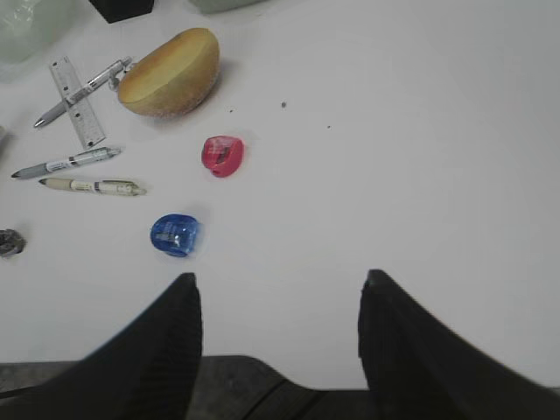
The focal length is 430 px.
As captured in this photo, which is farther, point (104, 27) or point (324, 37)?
point (104, 27)

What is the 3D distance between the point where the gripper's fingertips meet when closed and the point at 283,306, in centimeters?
22.6

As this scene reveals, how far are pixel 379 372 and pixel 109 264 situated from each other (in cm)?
36.4

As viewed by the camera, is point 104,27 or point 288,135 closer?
point 288,135

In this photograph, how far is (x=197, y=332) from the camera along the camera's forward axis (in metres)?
0.112

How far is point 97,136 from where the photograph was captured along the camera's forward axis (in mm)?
502

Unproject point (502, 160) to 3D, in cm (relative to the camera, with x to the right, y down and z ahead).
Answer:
(17.0, -2.5, 33.2)

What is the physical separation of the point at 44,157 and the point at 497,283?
495mm

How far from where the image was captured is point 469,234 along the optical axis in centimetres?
31.6

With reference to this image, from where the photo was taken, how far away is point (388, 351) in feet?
0.308

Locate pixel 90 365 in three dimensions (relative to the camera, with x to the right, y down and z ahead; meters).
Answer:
(-0.033, 0.030, 0.075)

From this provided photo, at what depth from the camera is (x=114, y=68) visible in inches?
21.21

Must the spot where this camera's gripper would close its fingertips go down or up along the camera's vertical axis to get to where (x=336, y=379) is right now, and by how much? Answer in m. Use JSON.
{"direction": "down", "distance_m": 0.105}

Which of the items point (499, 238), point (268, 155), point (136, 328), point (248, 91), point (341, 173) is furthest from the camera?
point (248, 91)

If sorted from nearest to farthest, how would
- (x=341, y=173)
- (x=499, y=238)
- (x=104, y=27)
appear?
1. (x=499, y=238)
2. (x=341, y=173)
3. (x=104, y=27)

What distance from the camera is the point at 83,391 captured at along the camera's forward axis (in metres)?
0.066

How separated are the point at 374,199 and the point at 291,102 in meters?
0.140

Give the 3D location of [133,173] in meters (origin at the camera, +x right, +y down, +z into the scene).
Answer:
(-0.157, -0.021, 0.456)

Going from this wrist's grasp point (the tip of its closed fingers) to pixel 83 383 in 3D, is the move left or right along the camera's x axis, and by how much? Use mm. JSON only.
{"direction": "left", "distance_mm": 30}

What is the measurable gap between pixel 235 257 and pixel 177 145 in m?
0.152

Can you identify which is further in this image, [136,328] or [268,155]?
[268,155]

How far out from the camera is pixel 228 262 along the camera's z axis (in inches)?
14.62

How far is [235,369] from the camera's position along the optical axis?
33.9cm

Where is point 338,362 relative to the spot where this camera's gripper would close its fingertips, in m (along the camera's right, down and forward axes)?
(0.041, 0.095, 0.186)

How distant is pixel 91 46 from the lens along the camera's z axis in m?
0.589

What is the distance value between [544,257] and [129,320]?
1.086ft

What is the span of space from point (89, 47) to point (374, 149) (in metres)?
0.435
